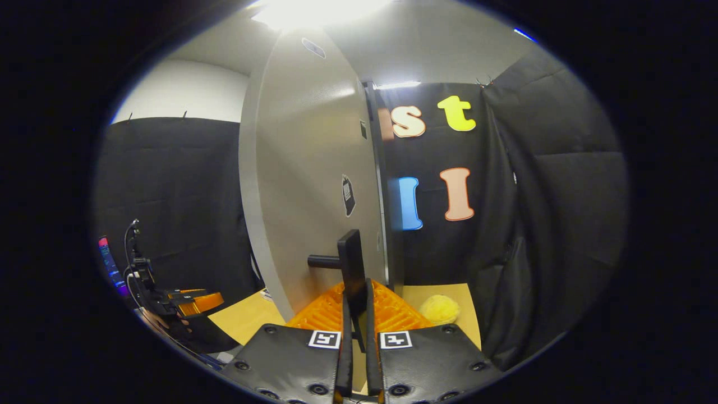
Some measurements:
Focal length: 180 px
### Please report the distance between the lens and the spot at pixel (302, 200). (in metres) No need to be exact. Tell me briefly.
The depth of the spot at pixel (302, 200) is 0.12 metres.

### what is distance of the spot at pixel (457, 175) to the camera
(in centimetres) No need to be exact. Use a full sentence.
The camera sees the spot at pixel (457, 175) at a depth of 82 centimetres.

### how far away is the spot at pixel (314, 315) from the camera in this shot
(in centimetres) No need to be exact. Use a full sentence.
In this image, the depth of the spot at pixel (314, 315) is roughly 8 centimetres.

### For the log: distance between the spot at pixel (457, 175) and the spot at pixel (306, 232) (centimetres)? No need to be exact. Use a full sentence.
The direct distance between the spot at pixel (457, 175) and the spot at pixel (306, 232) works out to 90 centimetres.

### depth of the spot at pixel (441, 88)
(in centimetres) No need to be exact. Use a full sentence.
Seen from the camera, the spot at pixel (441, 88) lies at a depth of 81 centimetres.

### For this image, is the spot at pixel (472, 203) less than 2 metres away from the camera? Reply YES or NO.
YES

